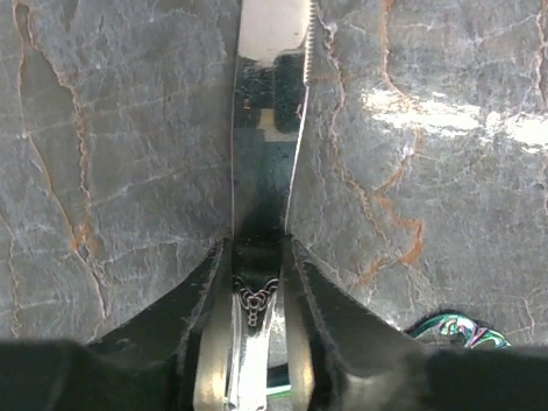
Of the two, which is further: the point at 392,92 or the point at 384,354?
the point at 392,92

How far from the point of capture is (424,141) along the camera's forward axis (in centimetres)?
14.3

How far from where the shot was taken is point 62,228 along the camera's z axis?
15.6 cm

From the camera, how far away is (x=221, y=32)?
0.14m

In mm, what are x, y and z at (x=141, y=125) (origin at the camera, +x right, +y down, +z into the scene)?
(-39, -24, 146)

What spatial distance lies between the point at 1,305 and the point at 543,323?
17.3cm

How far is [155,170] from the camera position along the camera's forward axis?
5.89 inches

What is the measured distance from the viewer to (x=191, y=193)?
0.15 meters

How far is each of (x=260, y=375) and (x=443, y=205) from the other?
7.7 cm

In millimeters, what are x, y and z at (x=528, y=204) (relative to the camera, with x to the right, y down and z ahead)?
(73, 0, 146)

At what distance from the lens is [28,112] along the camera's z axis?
14.7 cm

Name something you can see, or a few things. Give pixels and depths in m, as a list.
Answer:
- silver knife (272, 66): 0.136 m

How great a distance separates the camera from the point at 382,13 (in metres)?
0.14

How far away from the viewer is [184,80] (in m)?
0.14

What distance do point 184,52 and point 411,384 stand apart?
0.410 feet

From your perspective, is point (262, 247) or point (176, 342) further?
point (262, 247)

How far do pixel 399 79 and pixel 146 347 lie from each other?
10.1 cm
